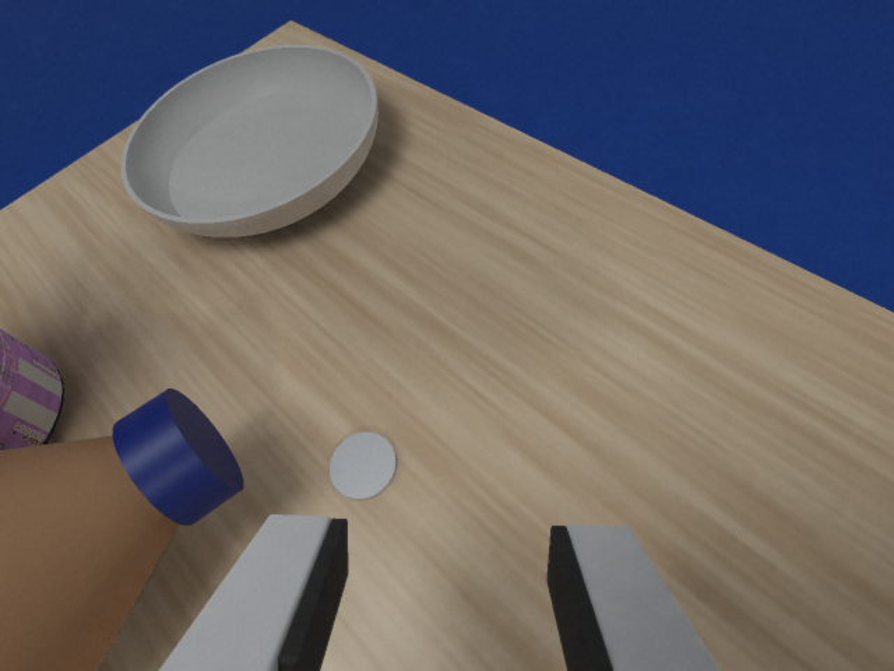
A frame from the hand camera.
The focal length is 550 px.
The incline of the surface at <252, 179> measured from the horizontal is 0 deg.
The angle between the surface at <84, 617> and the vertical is 8 deg.
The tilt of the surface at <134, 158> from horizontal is 79 deg.
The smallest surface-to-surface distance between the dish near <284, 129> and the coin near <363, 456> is 8.1 cm.
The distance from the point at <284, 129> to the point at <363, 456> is 15.0 cm.
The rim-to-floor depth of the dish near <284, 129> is 1.6 cm.
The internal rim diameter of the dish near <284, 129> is 9.7 cm.
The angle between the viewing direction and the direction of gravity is 33 deg.
